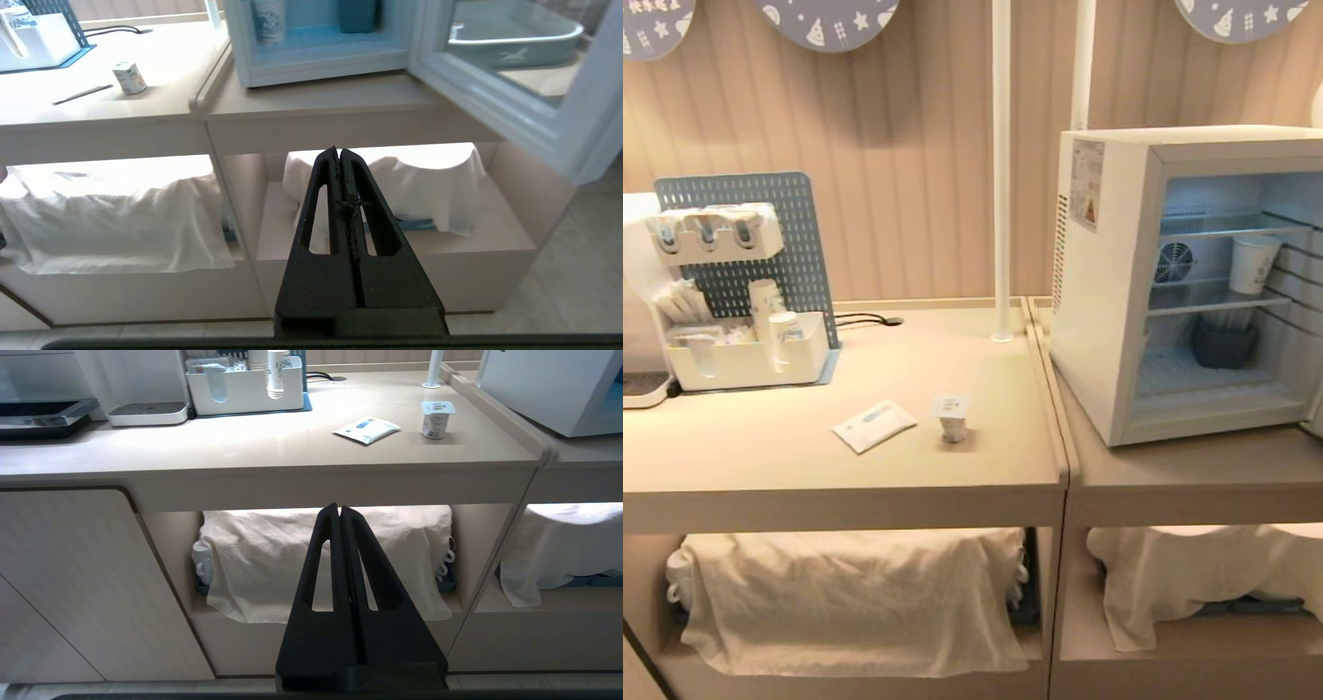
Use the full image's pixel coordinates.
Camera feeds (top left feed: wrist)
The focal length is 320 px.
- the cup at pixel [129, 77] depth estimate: 65.6 centimetres
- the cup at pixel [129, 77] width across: 4.8 centimetres
